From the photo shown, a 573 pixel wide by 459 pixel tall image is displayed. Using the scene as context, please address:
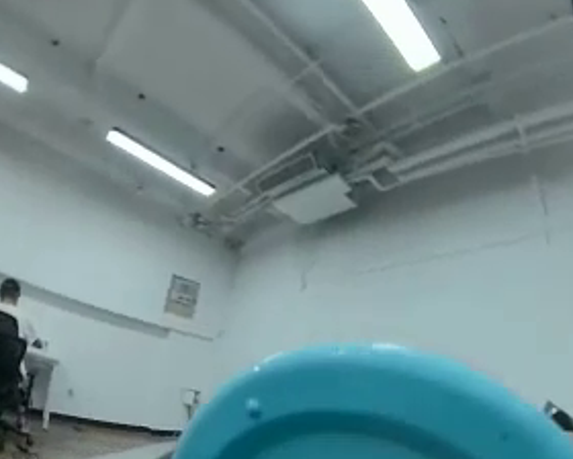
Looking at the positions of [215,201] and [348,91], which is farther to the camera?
[215,201]

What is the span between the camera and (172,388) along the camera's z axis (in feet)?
14.44

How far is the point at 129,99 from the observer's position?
145.33 inches

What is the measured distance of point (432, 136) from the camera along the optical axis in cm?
312.8

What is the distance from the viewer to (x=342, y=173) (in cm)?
345.3

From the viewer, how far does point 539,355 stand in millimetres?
1605

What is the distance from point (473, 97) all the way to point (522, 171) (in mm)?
892

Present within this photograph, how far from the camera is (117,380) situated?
3964 millimetres

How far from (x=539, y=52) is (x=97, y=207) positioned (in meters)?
5.60

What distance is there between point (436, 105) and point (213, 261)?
165.86 inches

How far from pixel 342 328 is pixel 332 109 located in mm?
2423

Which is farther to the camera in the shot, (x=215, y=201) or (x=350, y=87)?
(x=215, y=201)

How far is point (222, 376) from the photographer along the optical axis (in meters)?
4.51

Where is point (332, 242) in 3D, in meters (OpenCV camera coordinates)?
(0.586, 0.165, 3.990)

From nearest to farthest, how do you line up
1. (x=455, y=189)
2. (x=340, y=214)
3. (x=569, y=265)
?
1. (x=569, y=265)
2. (x=455, y=189)
3. (x=340, y=214)

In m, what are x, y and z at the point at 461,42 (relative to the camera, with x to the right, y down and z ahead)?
(1.472, -1.798, 2.386)

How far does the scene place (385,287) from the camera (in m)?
3.01

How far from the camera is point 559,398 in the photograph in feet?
4.42

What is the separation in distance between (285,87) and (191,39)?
1056 mm

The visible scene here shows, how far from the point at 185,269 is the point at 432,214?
3.89 metres

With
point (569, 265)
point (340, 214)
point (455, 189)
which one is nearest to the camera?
point (569, 265)

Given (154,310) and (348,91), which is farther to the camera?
(154,310)

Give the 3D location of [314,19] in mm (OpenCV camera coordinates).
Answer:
(160, -1903, 2629)
